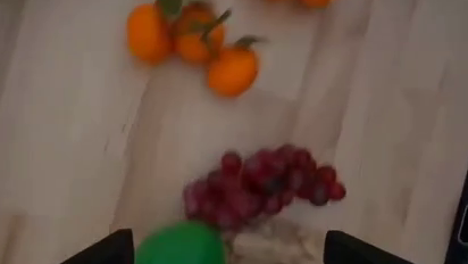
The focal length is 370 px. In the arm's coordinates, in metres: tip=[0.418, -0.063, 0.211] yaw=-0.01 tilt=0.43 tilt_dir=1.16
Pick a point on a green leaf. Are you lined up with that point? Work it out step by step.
Green leaf: pixel (170, 0)
Spot straight below the gripper: (176, 222)
Error right in the picture: about -0.006 m
Error up in the picture: about 0.171 m
Picture right, in the arm's axes = (cos(yaw), sin(yaw)) = (cos(-0.01), sin(-0.01)) = (1.000, -0.010)
Picture up, in the arm's axes = (-sin(yaw), cos(yaw)) = (0.010, 1.000)
Move = error right * picture right + error up * picture up = -0.006 * (1.000, -0.010) + 0.171 * (0.010, 1.000) = (-0.004, 0.171) m
New position = tip + move = (0.418, -0.063) + (-0.004, 0.171) = (0.414, 0.108) m
Distance to move = sqrt((-0.004)^2 + 0.171^2) = 0.171 m
Lined up (within 0.02 m)? 0.171 >= 0.02, so no
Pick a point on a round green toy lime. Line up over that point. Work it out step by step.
Round green toy lime: pixel (181, 253)
Spot straight below the gripper: (176, 222)
Error right in the picture: about 0.001 m
Error up in the picture: about -0.021 m
Picture right, in the arm's axes = (cos(yaw), sin(yaw)) = (cos(-0.01), sin(-0.01)) = (1.000, -0.010)
Picture up, in the arm's axes = (-sin(yaw), cos(yaw)) = (0.010, 1.000)
Move = error right * picture right + error up * picture up = 0.001 * (1.000, -0.010) + (-0.021) * (0.010, 1.000) = (0.001, -0.021) m
New position = tip + move = (0.418, -0.063) + (0.001, -0.021) = (0.419, -0.084) m
Distance to move = sqrt(0.001^2 + (-0.021)^2) = 0.021 m
Already lined up (within 0.02 m)? 0.021 >= 0.02, so no
